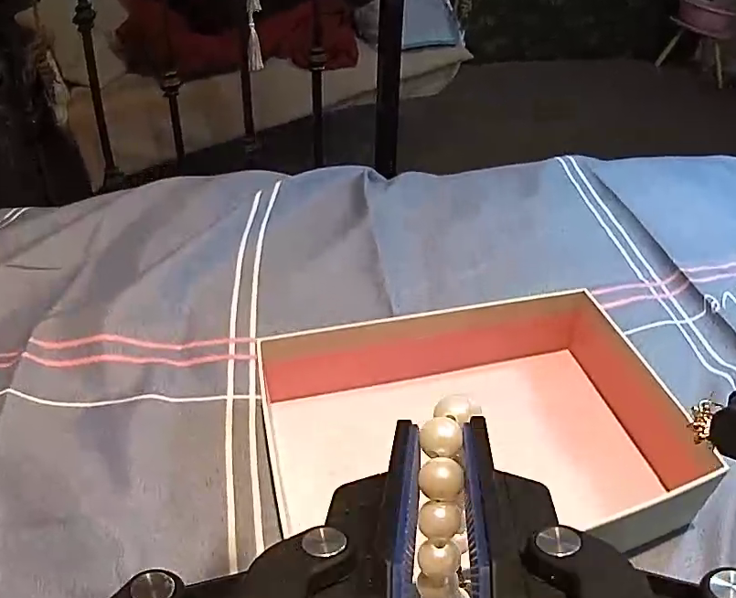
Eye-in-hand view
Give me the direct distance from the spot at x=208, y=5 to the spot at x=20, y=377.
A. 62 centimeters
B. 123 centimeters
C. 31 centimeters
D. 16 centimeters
B. 123 centimeters
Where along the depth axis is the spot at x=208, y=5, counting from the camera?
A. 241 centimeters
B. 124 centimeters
B. 124 centimeters
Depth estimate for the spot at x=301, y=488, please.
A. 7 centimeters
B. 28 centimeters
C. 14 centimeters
B. 28 centimeters
